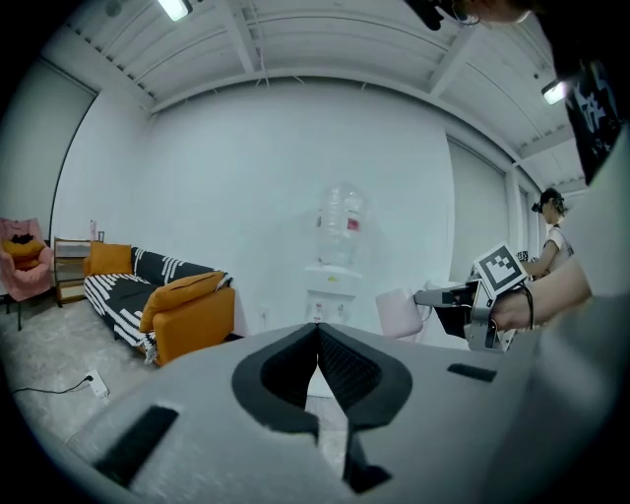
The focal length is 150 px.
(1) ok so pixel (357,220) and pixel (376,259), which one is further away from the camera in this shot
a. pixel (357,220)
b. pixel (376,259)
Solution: b.
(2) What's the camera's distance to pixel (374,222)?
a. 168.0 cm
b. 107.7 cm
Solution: b.
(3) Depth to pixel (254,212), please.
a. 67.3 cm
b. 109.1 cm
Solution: b.
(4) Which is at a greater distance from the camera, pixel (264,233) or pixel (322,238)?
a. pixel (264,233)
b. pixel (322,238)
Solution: a.
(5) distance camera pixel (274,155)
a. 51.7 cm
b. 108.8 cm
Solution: b.
